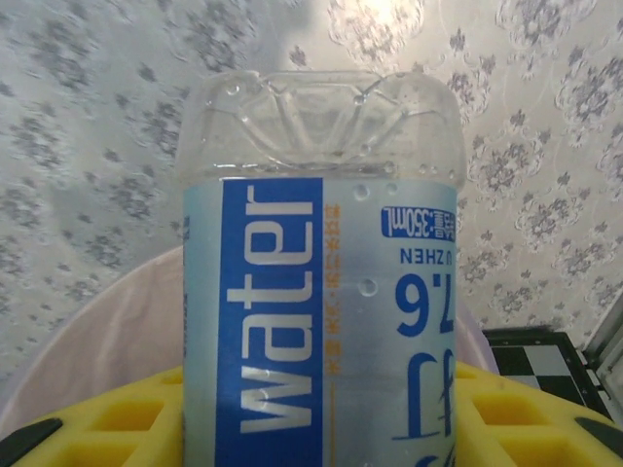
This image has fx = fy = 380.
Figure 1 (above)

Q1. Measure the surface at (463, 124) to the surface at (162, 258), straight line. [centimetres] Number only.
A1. 26.4

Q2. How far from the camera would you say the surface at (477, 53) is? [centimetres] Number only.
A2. 27.8

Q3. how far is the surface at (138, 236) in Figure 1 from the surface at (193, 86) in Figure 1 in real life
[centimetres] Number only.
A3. 17.8

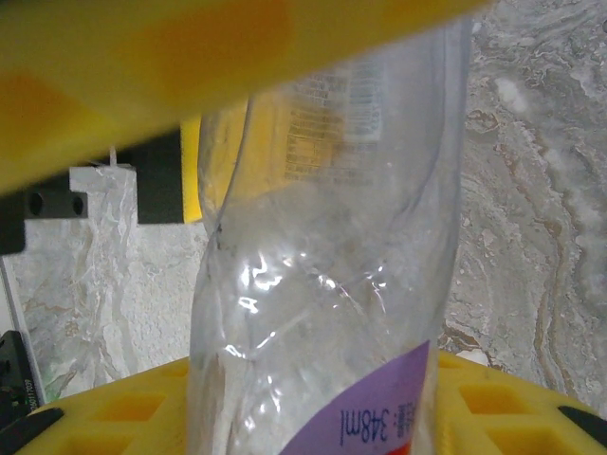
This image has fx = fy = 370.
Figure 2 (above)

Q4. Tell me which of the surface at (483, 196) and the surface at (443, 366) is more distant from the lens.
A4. surface at (483, 196)

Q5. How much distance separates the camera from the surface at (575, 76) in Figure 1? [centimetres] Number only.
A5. 28.8

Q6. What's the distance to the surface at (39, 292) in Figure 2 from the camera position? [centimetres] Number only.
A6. 41.9

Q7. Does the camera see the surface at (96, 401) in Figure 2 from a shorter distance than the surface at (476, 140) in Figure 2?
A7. yes

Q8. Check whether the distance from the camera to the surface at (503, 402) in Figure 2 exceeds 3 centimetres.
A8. yes

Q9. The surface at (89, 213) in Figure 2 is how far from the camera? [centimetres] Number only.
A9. 43.2

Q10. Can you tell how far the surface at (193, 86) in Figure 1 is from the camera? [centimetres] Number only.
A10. 29.4

